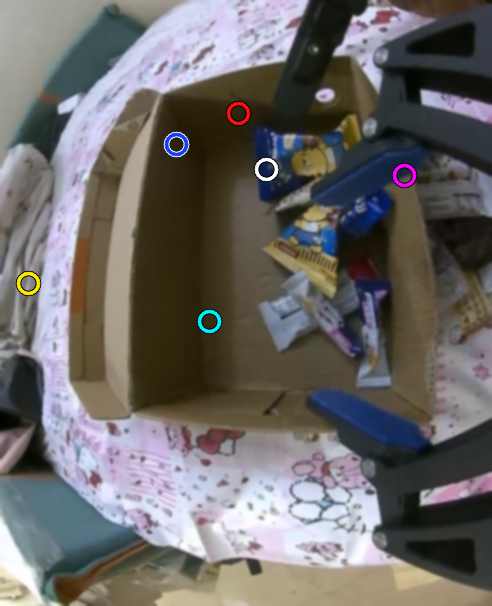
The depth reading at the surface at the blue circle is 23cm.
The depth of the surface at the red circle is 24cm.
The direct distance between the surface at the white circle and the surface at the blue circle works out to 9cm.
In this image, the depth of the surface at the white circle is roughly 24cm.
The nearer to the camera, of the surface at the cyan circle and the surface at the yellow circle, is the surface at the cyan circle.
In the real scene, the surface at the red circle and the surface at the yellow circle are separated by 77cm, point to point.
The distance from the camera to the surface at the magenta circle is 7cm.
